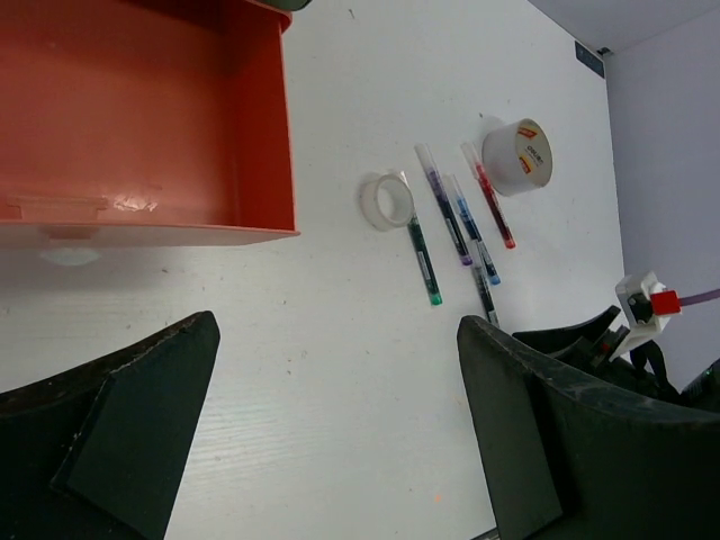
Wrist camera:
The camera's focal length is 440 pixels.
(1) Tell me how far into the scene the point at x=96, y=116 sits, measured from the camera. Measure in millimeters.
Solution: 214 millimetres
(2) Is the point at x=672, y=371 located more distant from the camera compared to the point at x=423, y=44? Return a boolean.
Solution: true
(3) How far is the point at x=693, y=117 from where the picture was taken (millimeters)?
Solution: 734 millimetres
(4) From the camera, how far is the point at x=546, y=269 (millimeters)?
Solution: 601 millimetres
